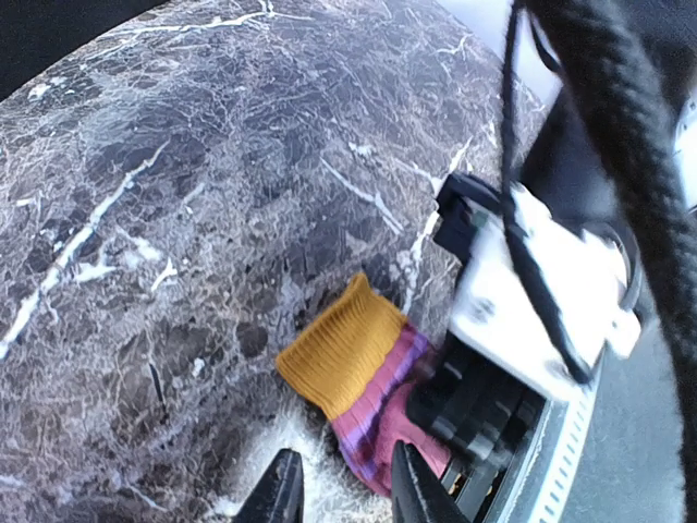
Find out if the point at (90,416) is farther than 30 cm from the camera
No

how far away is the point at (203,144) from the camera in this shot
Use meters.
Somewhere near 0.200 m.

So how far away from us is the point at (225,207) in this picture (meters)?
It's about 0.191 m away.

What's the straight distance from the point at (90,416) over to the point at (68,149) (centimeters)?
The distance is about 13.7 cm.

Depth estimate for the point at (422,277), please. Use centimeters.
Its depth is about 23.3 cm.

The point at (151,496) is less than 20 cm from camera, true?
Yes

